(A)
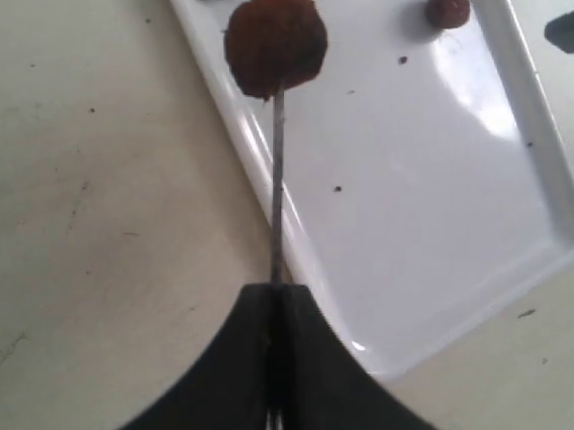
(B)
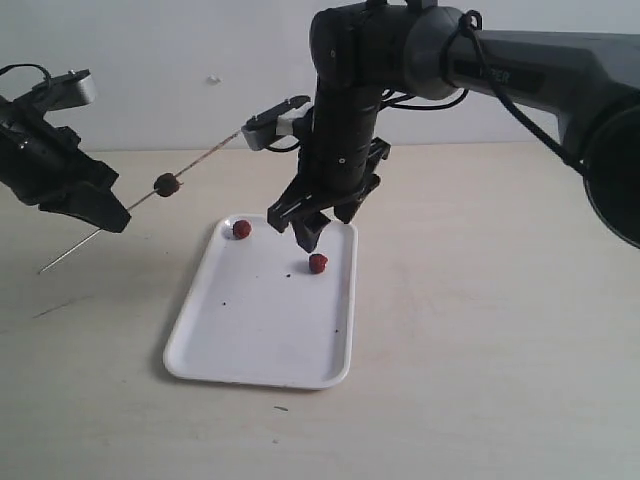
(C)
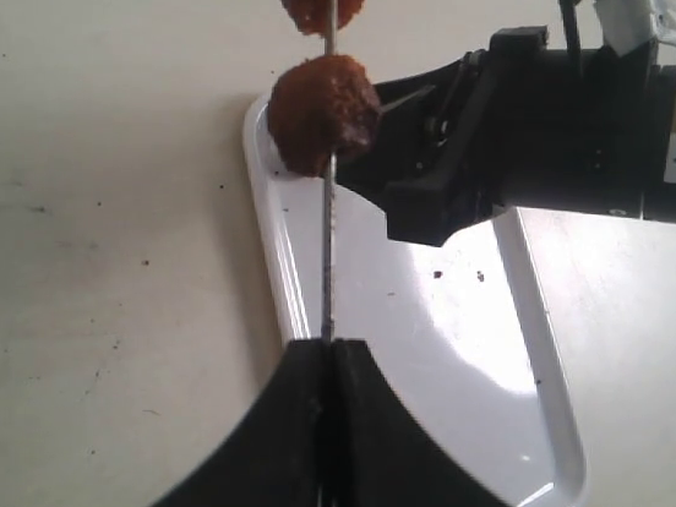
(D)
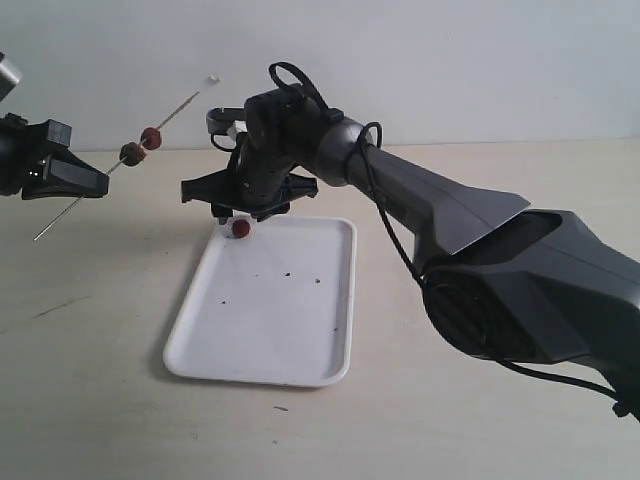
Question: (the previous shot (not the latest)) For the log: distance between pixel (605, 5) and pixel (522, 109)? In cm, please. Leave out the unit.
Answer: 4.3

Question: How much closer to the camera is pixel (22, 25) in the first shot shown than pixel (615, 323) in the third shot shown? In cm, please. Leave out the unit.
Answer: 24.3

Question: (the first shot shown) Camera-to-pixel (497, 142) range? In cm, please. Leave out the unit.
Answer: 31.0

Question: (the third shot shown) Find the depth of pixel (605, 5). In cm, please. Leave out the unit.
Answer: 19.7

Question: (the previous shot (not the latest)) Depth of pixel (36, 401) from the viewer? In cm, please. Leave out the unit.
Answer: 22.0

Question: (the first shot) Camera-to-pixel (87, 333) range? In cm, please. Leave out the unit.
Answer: 22.6

